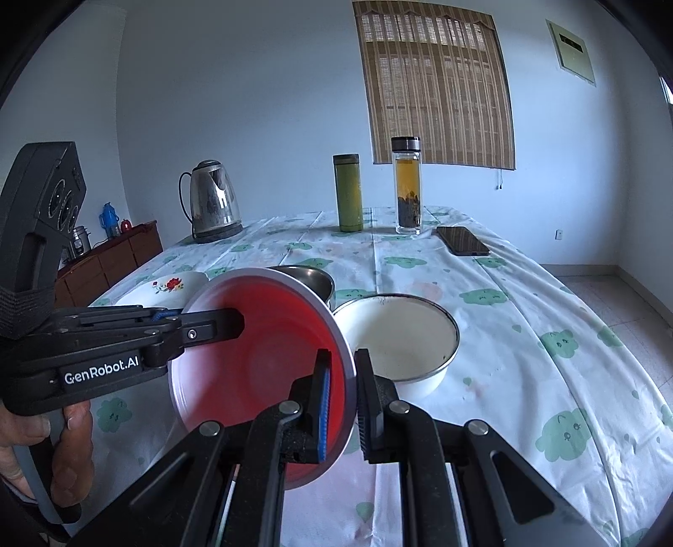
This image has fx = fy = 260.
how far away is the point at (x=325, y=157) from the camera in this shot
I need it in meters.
1.726 meters, roughly.
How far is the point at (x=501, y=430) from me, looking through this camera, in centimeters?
Estimated at 14.2 centimeters.
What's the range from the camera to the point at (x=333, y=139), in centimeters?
Approximately 165.9 centimeters.
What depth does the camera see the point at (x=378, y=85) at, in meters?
About 1.453 meters from the camera.
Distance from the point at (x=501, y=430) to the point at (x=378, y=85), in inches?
My estimate is 82.1 inches.
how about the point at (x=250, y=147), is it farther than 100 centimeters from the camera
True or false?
True
